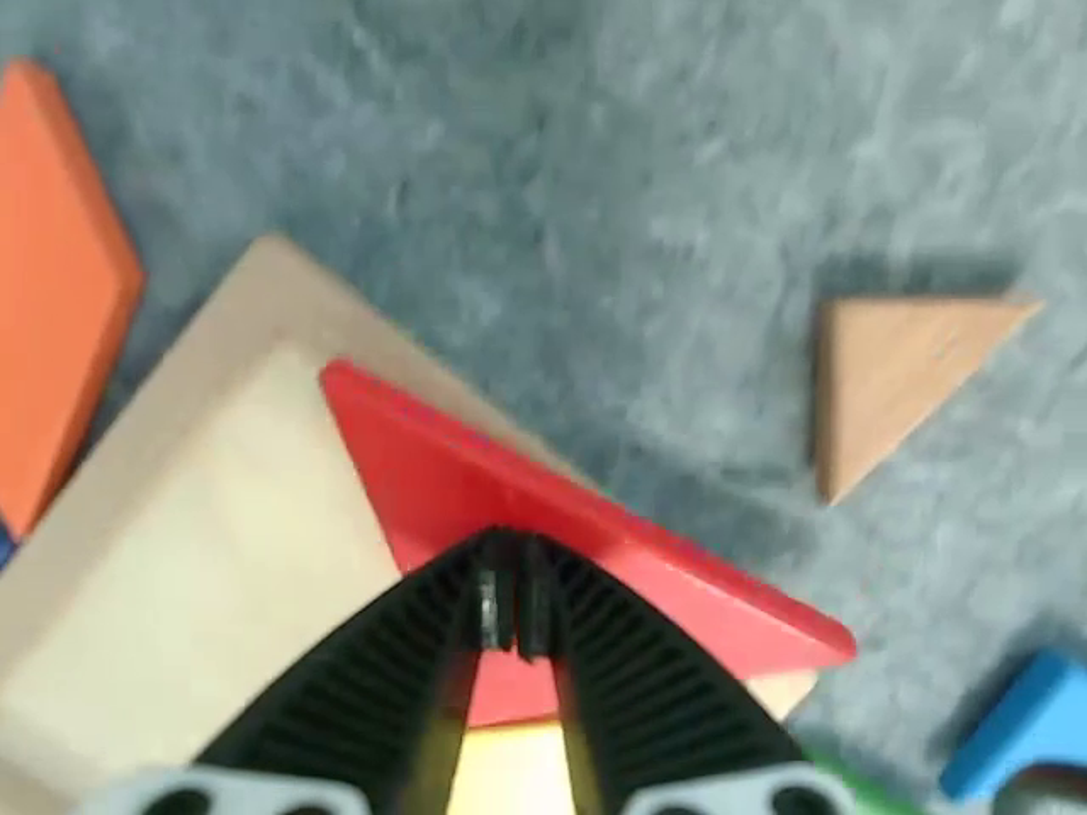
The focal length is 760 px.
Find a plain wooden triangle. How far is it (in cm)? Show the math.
Pixel: (892, 367)
Edges: (834, 299), (937, 408)
Span in the image = √((937 - 834)² + (408 - 299)²) = 150 px
Physical span ≈ 2.5 cm
Depth = focal length · physical span / span in the image = 760 · 2.5 / 150 = 12.7 cm
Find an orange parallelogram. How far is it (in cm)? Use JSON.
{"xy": [51, 272], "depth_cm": 11.6}
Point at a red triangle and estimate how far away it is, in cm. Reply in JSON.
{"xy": [459, 469], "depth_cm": 12.0}
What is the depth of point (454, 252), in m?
0.12
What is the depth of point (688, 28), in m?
0.12
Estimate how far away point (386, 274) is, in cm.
12.6
